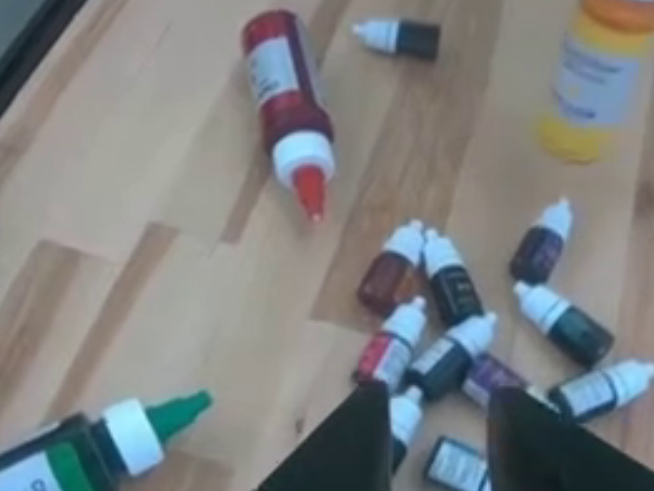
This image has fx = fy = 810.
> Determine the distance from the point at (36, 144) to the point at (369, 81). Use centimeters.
About 17.5 cm
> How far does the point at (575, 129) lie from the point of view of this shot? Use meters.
About 0.345 m
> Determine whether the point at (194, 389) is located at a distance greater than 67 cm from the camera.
No
